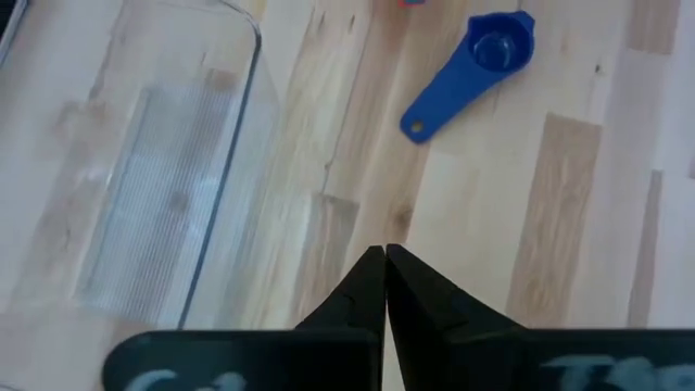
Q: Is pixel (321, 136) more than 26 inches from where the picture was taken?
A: No
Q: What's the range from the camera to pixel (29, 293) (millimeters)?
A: 291 millimeters
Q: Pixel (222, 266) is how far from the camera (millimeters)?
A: 286 millimeters
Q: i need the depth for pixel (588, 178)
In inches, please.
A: 11.1 inches
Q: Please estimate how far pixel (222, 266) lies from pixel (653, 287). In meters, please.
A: 0.338 meters
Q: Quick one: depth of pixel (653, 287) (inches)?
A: 10.5 inches
